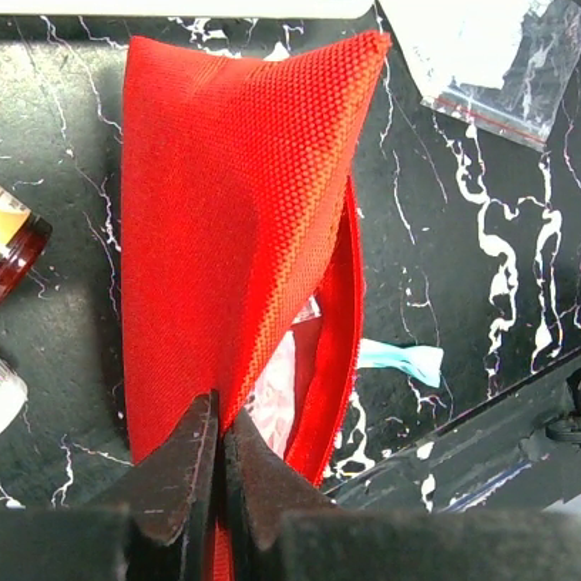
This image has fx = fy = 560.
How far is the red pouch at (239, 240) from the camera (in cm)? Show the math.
True span ≈ 8.5 cm
Opposite edges: (222, 421), (257, 59)
Span in pixels = √((257 − 222)² + (421 − 59)²) = 364 px
Distance from the camera = focal length × true span ÷ span in pixels = 560 × 8.5 ÷ 364 = 13.1 cm
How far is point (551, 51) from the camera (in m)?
0.307
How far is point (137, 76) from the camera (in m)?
0.170
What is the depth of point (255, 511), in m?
0.075
